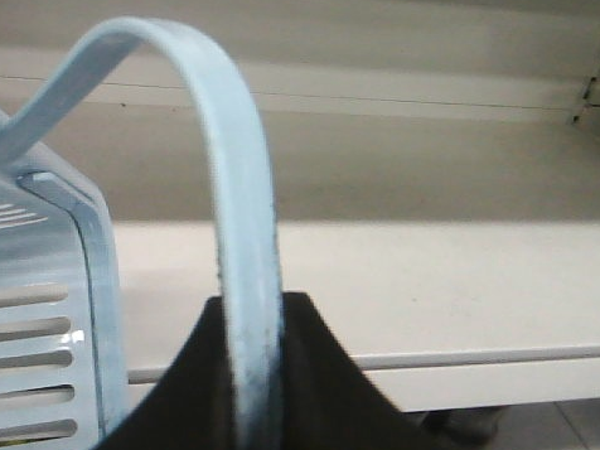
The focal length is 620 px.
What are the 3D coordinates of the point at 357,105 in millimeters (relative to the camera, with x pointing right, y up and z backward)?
(61, 128, -663)

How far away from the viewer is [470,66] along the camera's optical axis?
2.226 feet

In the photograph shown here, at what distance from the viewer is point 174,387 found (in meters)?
0.084

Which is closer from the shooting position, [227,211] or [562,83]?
[227,211]

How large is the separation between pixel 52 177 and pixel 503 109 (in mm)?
621

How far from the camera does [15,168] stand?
0.168 m

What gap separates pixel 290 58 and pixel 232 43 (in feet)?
0.203

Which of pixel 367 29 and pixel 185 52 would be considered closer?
pixel 185 52

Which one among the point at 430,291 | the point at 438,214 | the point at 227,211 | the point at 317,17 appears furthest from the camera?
the point at 317,17

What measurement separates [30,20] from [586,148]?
59.9 centimetres

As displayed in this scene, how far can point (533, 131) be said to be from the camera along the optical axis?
724mm

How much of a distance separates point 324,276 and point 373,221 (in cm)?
9.2

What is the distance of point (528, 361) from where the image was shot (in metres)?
0.413

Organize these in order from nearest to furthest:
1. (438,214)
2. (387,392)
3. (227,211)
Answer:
(227,211) < (387,392) < (438,214)

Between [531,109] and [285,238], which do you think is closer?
[285,238]

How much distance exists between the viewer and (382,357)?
1.248 feet

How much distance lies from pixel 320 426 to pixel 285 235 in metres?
0.374

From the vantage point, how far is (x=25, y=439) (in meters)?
0.290

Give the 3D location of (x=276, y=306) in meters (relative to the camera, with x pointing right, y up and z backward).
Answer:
(-0.003, -0.012, -0.093)

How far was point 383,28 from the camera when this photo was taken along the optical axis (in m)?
0.626

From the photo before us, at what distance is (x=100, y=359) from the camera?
290 mm

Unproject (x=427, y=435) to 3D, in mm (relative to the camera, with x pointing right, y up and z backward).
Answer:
(15, -25, -79)
